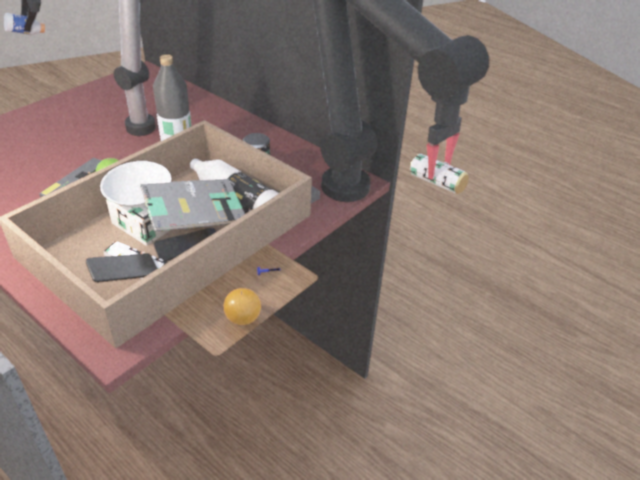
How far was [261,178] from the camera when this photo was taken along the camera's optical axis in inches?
64.68

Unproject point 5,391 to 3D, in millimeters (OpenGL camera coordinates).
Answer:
(-528, -255, -1027)

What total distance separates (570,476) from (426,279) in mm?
992

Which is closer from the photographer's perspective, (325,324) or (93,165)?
(93,165)

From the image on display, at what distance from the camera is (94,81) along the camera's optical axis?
83.27 inches

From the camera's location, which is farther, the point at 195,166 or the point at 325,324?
the point at 325,324

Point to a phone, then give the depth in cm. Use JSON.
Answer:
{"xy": [120, 267], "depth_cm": 130.7}

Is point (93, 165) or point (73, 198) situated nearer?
point (73, 198)

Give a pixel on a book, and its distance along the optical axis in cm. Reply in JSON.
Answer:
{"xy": [191, 203], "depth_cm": 143.0}

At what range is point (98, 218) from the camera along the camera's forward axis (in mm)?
1554

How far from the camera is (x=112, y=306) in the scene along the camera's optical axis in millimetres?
1184

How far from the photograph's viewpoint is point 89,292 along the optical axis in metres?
1.200

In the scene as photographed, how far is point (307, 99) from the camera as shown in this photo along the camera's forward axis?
178.5 cm

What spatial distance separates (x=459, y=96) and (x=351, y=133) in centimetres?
34.7

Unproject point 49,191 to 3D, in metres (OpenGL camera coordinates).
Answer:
(-0.694, 0.124, -1.568)

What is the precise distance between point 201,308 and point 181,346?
3.703 ft

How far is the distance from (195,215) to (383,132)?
1.867 ft

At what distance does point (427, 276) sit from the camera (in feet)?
9.025

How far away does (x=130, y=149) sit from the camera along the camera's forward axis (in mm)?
1803
